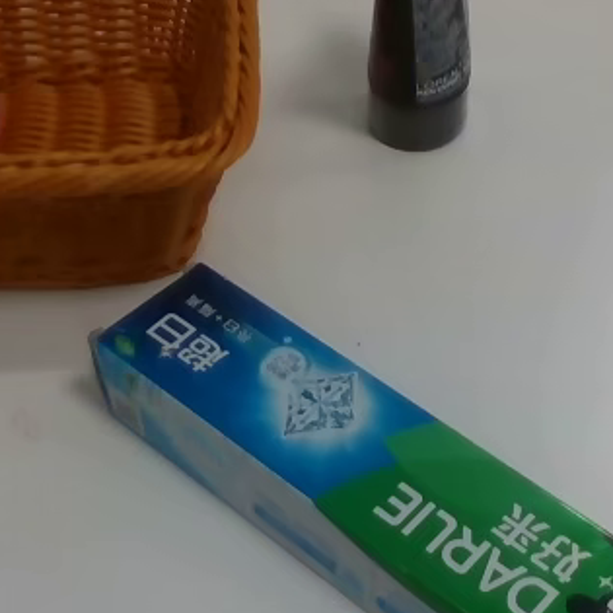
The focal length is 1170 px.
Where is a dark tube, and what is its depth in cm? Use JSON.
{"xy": [421, 57], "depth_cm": 51.5}
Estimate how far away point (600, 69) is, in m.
0.592
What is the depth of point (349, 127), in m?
0.570
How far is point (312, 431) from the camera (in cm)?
40.7
